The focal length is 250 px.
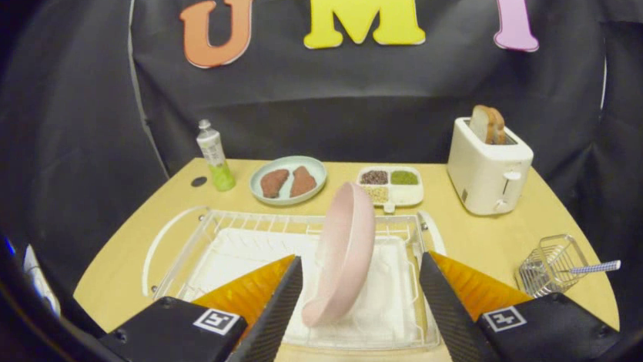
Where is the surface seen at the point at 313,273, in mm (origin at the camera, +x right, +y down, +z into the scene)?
(-19, 173, 381)

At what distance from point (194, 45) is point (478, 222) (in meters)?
1.006

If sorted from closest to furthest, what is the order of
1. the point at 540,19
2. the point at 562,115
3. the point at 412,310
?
the point at 412,310, the point at 540,19, the point at 562,115

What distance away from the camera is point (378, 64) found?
604 mm

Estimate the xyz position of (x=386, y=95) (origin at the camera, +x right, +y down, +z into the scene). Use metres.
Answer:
(0.177, -0.278, 0.645)

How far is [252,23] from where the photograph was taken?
0.585 meters

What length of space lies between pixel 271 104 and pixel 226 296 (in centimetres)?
71.9

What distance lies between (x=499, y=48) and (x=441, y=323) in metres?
0.779

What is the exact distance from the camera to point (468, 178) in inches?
17.09

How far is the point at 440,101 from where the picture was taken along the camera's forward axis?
0.616 meters

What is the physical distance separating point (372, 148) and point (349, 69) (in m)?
0.282

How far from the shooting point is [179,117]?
0.810m

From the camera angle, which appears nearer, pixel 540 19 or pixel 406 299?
pixel 406 299

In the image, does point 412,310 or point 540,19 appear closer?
point 412,310

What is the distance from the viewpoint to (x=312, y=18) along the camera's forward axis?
56.1 cm

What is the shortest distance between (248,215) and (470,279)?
0.402 meters

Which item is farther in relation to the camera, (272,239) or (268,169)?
(268,169)

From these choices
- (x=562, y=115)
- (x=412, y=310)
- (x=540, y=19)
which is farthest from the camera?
(x=562, y=115)

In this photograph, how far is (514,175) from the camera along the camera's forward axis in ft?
1.135

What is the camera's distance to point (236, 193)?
63.1 centimetres

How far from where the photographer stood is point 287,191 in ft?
2.005

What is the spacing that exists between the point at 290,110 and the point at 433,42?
1.585 ft

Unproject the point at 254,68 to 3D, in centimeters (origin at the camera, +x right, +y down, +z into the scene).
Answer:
(-22.0, -38.6, 66.9)
